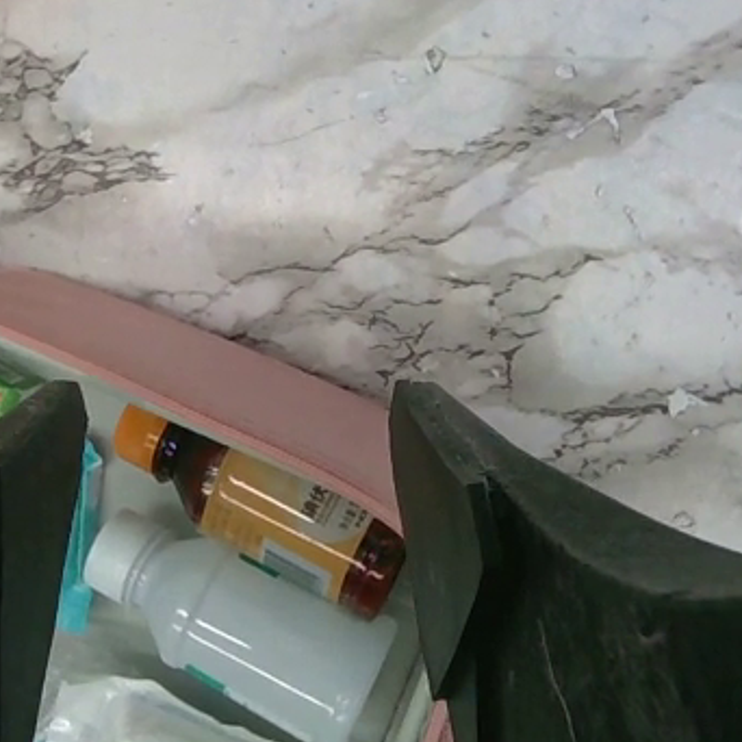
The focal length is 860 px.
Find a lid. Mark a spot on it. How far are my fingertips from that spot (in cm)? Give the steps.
Where the fingertips would meet: at (236, 397), depth ≈ 14.9 cm
Lid: at (129, 539), depth ≈ 28.6 cm
Forward = object depth - fingertip depth = 28.6 - 14.9 = 13.7 cm
Right of the fingertips ≈ -4.2 cm
Down from the fingertips ≈ 6.5 cm
Distance = √(forward² + right² + down²) = √(13.7² + (-4.2)² + 6.5²) = 15.7 cm
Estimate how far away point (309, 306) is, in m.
0.297
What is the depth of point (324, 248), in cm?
29.5
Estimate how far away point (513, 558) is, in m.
0.081
